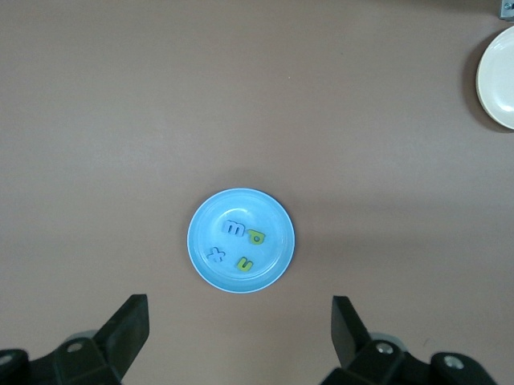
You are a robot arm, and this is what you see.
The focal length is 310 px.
The real-world width of the sky blue plate at [257, 208] is close to 7.9 inches.
The cream-beige plate at [499, 80] is at a depth of 23.5 inches.
In this image, the depth of the sky blue plate at [257, 208] is roughly 23.5 inches.
Between the cream-beige plate at [499, 80] and the sky blue plate at [257, 208], the distance is 20.8 inches.
